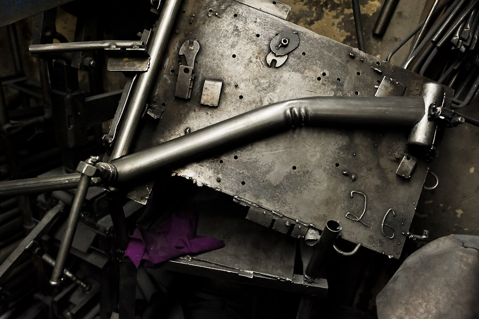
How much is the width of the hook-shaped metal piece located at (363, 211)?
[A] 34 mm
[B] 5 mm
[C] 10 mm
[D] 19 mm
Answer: A
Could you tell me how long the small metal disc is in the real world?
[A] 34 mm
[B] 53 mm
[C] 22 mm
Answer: B
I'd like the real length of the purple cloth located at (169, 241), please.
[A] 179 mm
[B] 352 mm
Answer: A
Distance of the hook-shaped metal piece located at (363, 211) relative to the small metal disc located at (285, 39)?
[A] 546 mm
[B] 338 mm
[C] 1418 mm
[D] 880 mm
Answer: B
